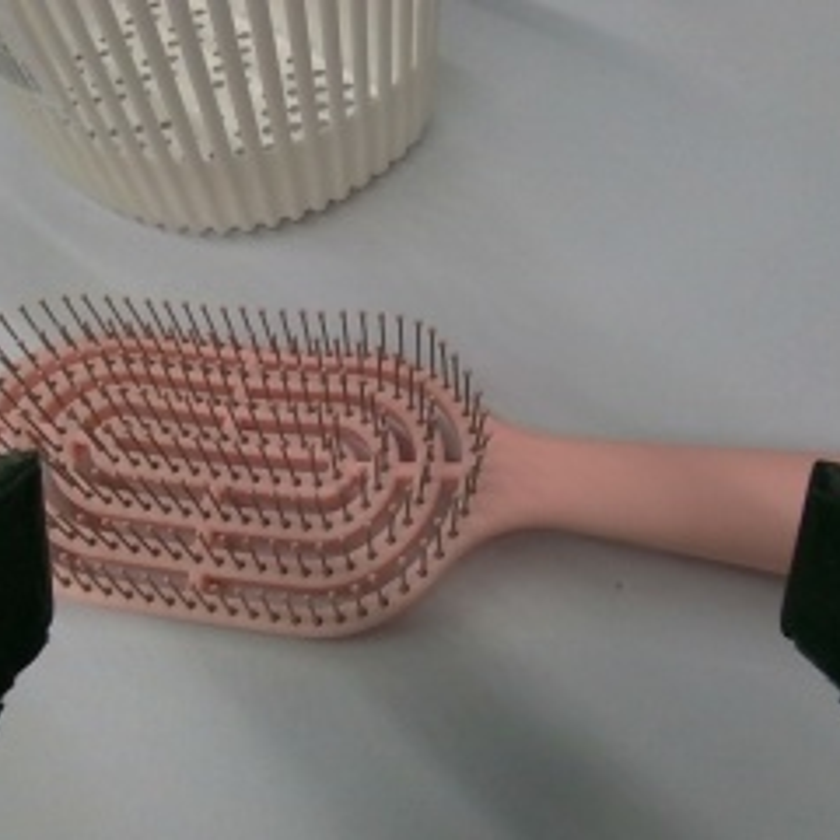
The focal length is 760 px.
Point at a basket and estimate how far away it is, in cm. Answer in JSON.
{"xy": [211, 106], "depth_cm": 17.8}
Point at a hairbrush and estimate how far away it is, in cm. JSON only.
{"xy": [264, 481], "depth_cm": 17.0}
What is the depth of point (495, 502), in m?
0.15
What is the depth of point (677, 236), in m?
0.21
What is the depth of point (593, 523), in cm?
15.2
